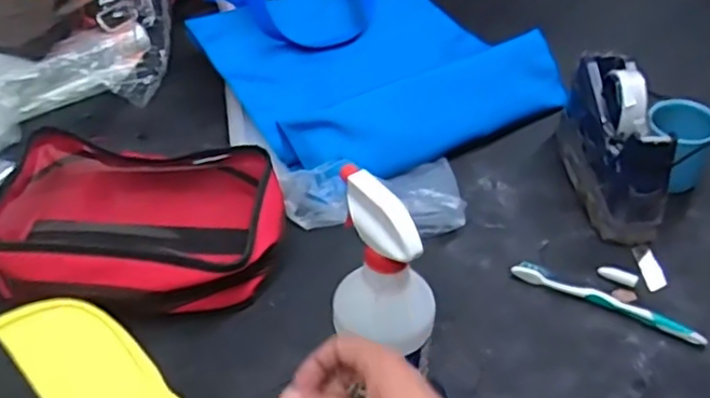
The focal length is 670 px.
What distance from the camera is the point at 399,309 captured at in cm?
48.1

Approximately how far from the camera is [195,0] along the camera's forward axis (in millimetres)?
1056

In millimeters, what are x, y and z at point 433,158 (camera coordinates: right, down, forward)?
(92, -48, 782)

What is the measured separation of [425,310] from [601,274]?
23.2 cm

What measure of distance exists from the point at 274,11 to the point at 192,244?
444mm

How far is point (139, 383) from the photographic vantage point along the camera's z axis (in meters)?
0.394

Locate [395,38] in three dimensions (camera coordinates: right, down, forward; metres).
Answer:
(0.056, -0.220, 0.926)

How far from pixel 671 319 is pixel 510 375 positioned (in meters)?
0.167

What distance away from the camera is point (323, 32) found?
3.021ft

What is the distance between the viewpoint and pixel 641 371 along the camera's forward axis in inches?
22.28

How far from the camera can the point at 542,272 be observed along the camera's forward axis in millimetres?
642

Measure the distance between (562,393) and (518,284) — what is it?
0.120 meters

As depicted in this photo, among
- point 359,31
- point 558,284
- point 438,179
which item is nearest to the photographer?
point 558,284

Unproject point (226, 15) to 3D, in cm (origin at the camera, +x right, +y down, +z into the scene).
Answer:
(-17.3, -24.8, 92.8)

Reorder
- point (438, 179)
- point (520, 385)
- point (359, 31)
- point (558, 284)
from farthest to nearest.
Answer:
point (359, 31), point (438, 179), point (558, 284), point (520, 385)

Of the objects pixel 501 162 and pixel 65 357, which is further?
pixel 501 162

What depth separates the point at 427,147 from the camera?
788mm

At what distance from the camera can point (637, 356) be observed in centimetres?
57.8

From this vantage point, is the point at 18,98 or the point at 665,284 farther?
the point at 18,98

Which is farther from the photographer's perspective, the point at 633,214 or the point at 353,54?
the point at 353,54

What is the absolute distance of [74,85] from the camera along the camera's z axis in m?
0.856

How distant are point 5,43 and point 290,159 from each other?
37.6cm

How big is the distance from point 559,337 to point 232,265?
297mm
